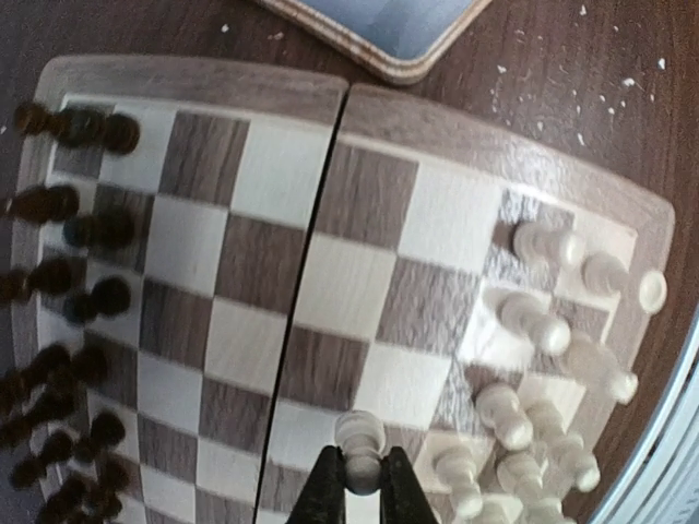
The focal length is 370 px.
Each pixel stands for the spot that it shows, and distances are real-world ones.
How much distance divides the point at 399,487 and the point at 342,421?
3.7 centimetres

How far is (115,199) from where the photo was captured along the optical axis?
0.116 m

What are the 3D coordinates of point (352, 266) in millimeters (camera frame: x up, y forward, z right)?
(2, 119, -2)

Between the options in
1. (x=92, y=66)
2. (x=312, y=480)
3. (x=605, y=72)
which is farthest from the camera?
(x=605, y=72)

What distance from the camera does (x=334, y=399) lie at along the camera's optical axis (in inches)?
4.99

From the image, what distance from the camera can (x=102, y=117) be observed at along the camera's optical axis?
0.302 ft

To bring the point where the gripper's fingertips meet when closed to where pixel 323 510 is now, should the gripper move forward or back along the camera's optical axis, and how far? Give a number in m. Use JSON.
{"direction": "back", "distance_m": 0.030}

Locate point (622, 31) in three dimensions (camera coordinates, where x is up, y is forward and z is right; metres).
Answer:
(0.121, 0.124, 0.131)

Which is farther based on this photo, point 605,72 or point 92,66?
point 605,72

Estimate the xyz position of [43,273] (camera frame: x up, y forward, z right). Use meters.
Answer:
(0.000, 0.109, -0.125)

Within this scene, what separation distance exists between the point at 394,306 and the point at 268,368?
0.050m

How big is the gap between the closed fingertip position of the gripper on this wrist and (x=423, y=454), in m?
0.049

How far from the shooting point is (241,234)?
0.117 m

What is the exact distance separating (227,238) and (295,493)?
0.353 feet

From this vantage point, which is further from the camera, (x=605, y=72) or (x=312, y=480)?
(x=605, y=72)

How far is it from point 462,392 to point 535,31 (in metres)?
0.157

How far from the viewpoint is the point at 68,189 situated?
0.112 metres

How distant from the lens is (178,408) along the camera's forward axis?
5.08 inches

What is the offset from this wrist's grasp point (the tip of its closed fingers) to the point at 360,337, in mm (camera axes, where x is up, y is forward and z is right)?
(31, 30, -1)

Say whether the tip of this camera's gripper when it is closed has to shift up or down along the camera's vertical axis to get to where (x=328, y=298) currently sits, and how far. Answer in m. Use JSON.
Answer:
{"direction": "up", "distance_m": 0.045}

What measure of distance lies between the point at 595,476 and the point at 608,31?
0.192 m

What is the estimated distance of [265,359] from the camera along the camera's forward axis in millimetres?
124

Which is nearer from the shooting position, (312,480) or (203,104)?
(312,480)

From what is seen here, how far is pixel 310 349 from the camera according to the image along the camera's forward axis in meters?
0.124

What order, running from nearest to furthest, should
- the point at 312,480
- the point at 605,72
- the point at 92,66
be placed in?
the point at 312,480 → the point at 92,66 → the point at 605,72

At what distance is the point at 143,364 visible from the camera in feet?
0.414

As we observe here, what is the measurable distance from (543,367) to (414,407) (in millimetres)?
52
